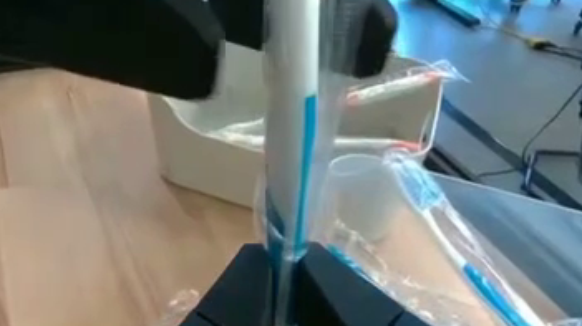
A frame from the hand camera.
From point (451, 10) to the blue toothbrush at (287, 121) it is 332.3cm.
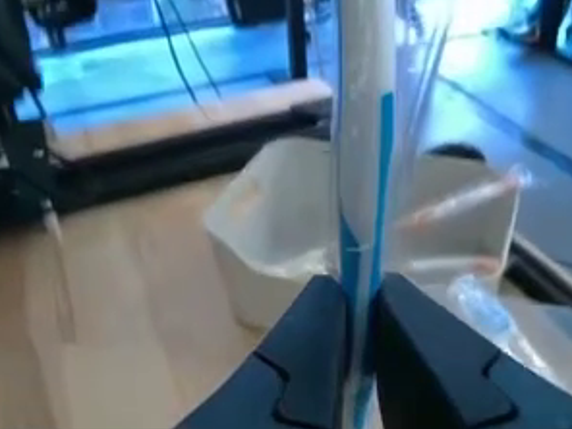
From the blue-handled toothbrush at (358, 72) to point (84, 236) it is 50.1cm.
